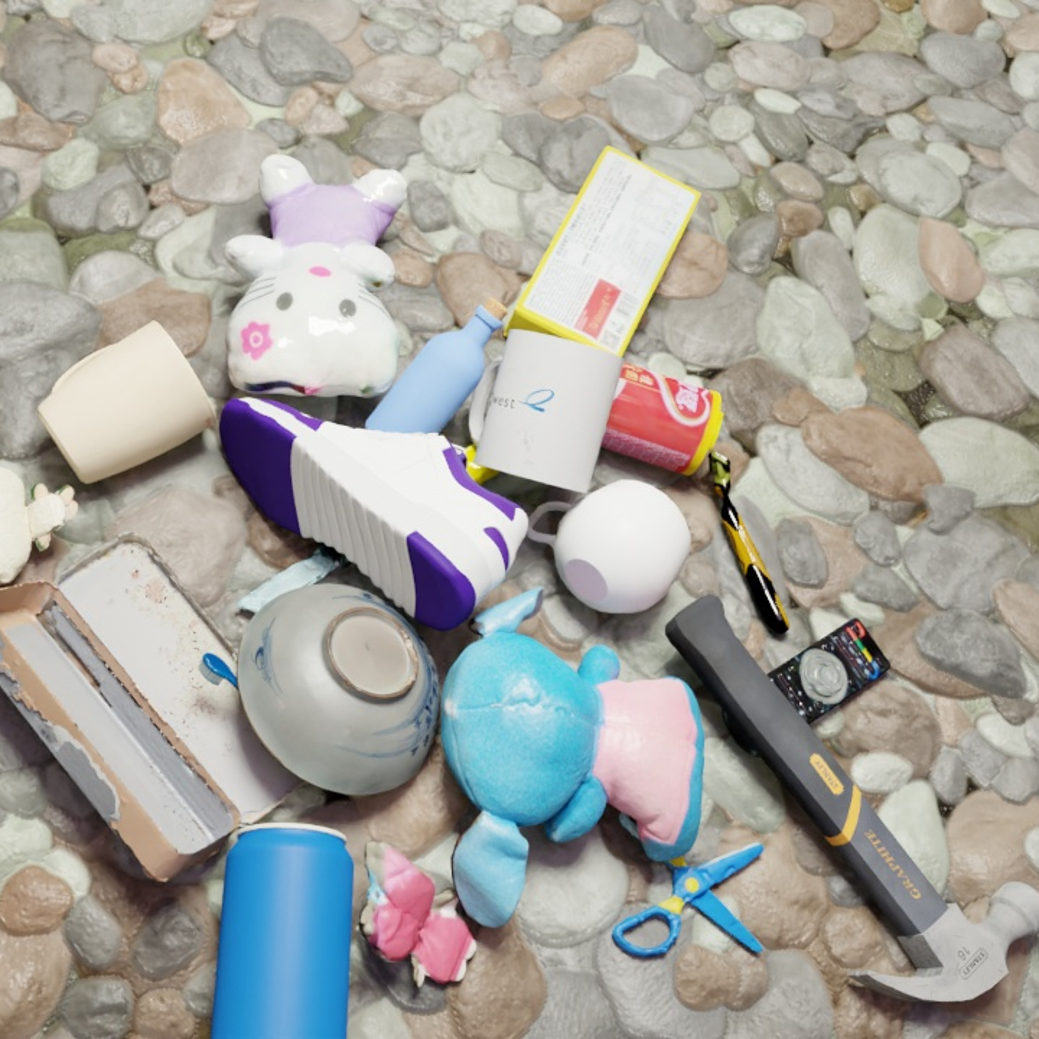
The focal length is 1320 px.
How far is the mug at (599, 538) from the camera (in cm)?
94.8
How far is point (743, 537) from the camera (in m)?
0.982
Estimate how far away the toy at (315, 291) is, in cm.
100.0
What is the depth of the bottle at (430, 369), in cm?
96.1
